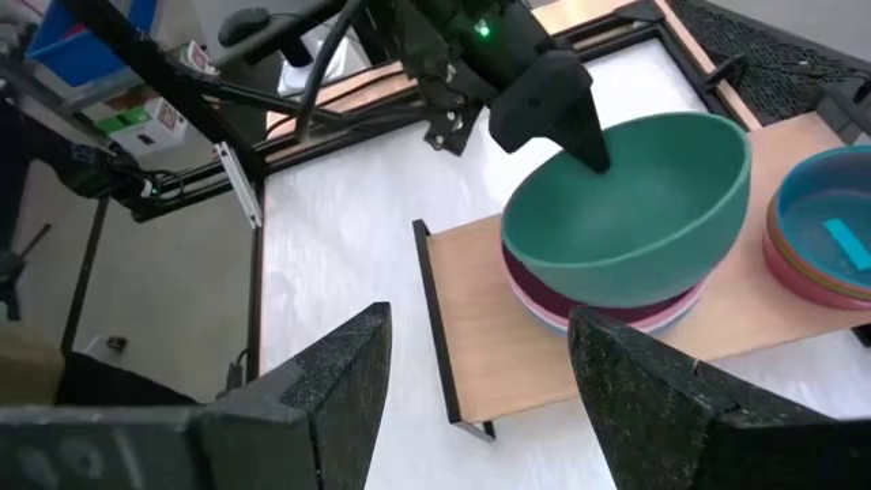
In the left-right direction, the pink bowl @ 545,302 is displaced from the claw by 6.9 centimeters to the right.
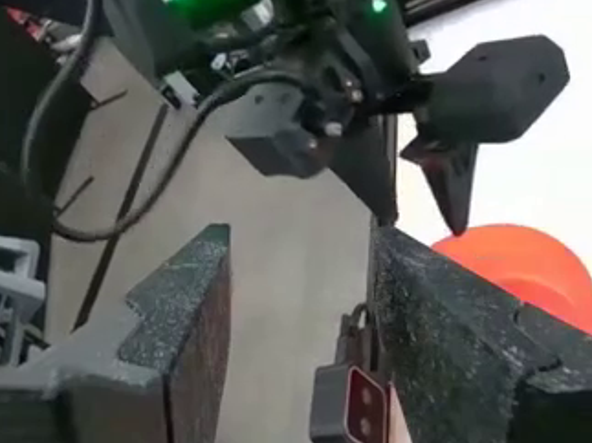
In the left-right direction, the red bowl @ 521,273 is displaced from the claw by 15.8 centimeters to the right.
